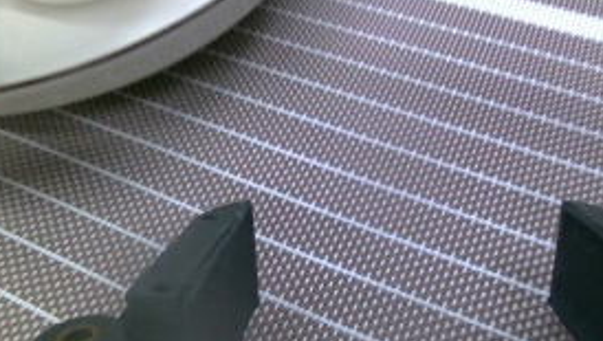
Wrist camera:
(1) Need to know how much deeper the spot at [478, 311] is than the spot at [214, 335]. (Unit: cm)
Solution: 3.1 centimetres
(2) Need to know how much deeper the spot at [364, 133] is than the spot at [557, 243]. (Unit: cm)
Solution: 5.2 centimetres
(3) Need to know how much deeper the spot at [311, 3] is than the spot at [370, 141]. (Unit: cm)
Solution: 3.5 centimetres
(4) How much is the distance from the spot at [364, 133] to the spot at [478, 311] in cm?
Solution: 5.8 centimetres
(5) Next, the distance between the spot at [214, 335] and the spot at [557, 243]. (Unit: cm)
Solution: 6.3 centimetres
